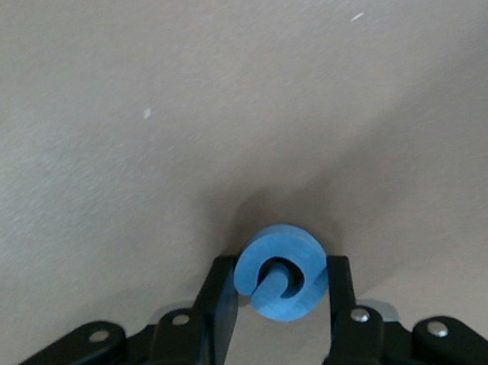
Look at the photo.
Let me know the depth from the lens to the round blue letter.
Seen from the camera, the round blue letter lies at a depth of 14.6 centimeters.

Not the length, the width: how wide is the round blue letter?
A grasp on the round blue letter requires a jaw opening of about 3.1 centimeters.

